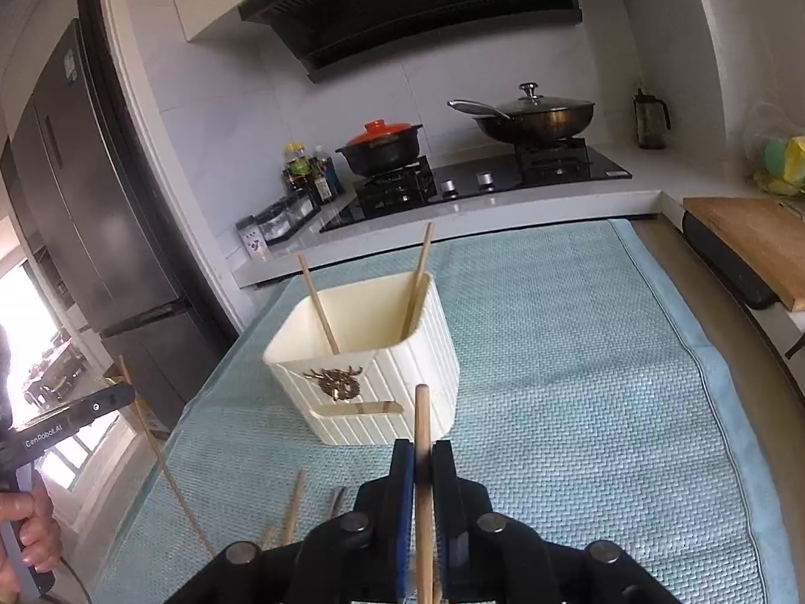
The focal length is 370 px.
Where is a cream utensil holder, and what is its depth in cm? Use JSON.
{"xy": [354, 396], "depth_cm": 32.1}
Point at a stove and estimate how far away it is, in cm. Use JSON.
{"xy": [418, 185], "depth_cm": 88.5}
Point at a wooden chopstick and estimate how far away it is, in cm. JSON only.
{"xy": [314, 296], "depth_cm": 40.2}
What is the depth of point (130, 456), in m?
2.00
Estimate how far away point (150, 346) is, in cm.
108.1
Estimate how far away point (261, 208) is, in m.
0.99
